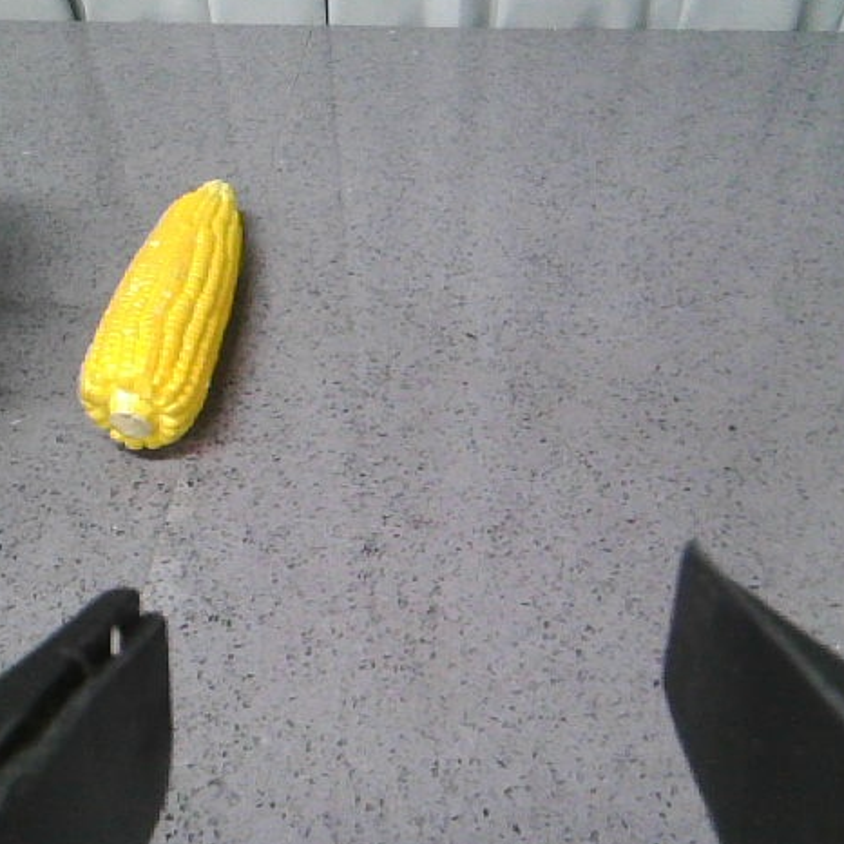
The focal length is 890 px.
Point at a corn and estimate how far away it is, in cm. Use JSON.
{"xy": [149, 366], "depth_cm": 36.0}
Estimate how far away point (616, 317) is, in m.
0.45
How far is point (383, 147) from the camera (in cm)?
57.0
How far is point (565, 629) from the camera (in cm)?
32.5
